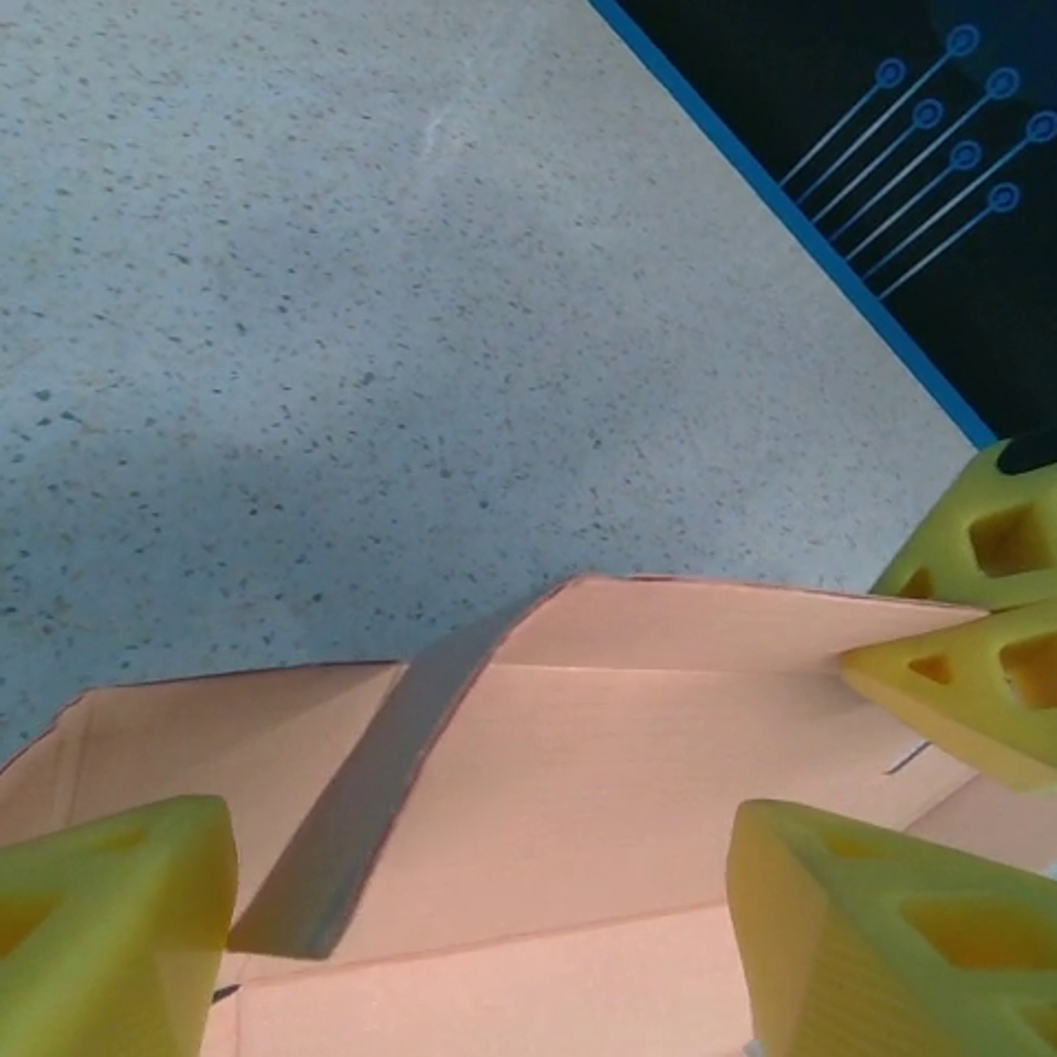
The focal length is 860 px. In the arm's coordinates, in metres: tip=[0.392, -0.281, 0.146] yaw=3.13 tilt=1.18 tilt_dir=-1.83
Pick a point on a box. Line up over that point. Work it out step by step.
Box: pixel (602, 793)
Spot straight below the gripper: (182, 994)
Gap right in the image: about 0.055 m
Gap up in the image: about 0.030 m
Image right, in the arm's axes = (cos(yaw), sin(yaw)) = (cos(3.13), sin(3.13)) = (-1.000, 0.012)
Image up, in the arm's axes = (-sin(yaw), cos(yaw)) = (-0.012, -1.000)
Move = gap right * image right + gap up * image up = 0.055 * (-1.000, 0.012) + 0.030 * (-0.012, -1.000) = (-0.055, -0.029) m
Goal = tip + move = (0.392, -0.281) + (-0.055, -0.029) = (0.337, -0.310) m
Length of the move = sqrt((-0.055)^2 + (-0.029)^2) = 0.062 m
Lined up already (within 0.02 m)? 0.062 >= 0.02, so no
